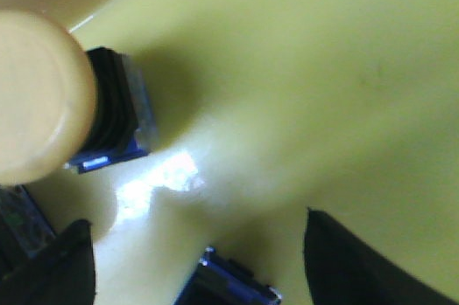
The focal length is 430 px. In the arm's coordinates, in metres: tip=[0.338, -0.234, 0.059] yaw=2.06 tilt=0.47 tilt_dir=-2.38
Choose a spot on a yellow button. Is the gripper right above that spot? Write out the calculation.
Yellow button: at (11, 89)
Where the gripper would land: (222, 227)
Offset right in the picture ~ -0.037 m
Offset up in the picture ~ 0.040 m
Picture right, in the arm's axes = (cos(yaw), sin(yaw)) = (cos(2.06), sin(2.06)) = (-0.470, 0.883)
Picture up, in the arm's axes = (-sin(yaw), cos(yaw)) = (-0.883, -0.470)
Move = offset right * picture right + offset up * picture up = -0.037 * (-0.470, 0.883) + 0.040 * (-0.883, -0.470) = (-0.018, -0.051) m
Target = tip + move = (0.338, -0.234) + (-0.018, -0.051) = (0.320, -0.285) m
Length of the move = sqrt((-0.018)**2 + (-0.051)**2) = 0.054 m
Lined up (within 0.02 m)? 0.054 >= 0.02, so no
